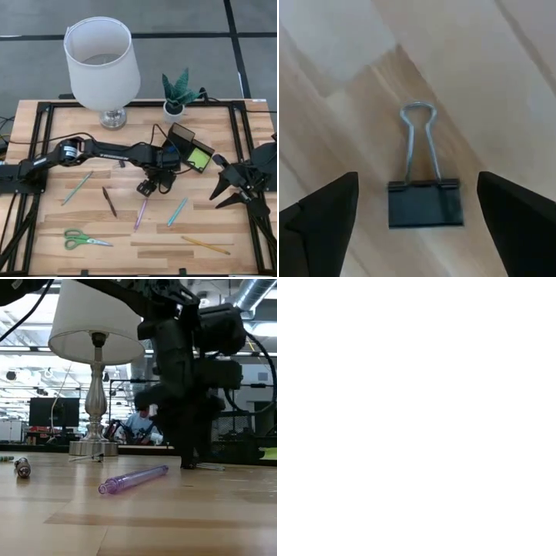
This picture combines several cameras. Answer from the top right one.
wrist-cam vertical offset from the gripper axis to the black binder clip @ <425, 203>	0.011m down
